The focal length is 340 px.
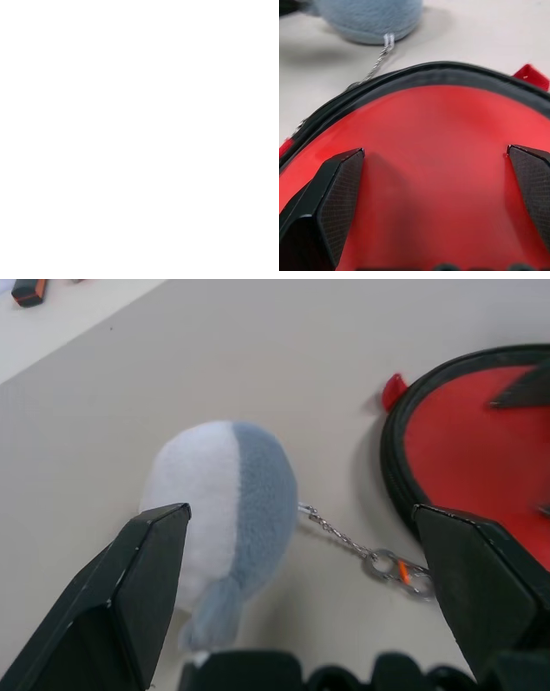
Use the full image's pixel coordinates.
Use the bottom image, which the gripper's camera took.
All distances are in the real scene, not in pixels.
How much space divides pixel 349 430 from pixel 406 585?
9.8 cm

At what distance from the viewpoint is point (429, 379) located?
205 mm

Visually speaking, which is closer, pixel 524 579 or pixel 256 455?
pixel 524 579

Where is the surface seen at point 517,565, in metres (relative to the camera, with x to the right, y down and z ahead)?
(0.046, 0.015, 0.065)

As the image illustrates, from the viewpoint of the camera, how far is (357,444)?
205mm

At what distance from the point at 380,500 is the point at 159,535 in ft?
0.433

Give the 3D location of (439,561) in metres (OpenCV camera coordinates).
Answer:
(0.043, 0.020, 0.089)

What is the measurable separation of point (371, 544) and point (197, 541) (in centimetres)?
9.0

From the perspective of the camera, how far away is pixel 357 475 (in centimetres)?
19.2

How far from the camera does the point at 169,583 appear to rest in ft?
0.277

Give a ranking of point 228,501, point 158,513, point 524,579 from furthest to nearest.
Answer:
point 228,501 → point 158,513 → point 524,579

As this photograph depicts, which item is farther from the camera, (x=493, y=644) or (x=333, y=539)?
(x=333, y=539)

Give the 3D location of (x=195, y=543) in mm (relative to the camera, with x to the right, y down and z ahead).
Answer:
(-27, 20, 118)

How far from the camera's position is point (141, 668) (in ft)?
0.218

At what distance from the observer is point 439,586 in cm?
8.9

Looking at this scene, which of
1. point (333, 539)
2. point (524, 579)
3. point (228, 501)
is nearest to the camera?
point (524, 579)

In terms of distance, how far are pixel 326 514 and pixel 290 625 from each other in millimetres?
60

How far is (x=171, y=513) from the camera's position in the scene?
9.0 cm

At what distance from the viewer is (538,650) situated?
6.0cm

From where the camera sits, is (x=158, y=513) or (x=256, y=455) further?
(x=256, y=455)

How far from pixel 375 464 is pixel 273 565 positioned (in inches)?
3.76

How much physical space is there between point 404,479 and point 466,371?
3.70 inches

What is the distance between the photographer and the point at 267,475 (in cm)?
13.3
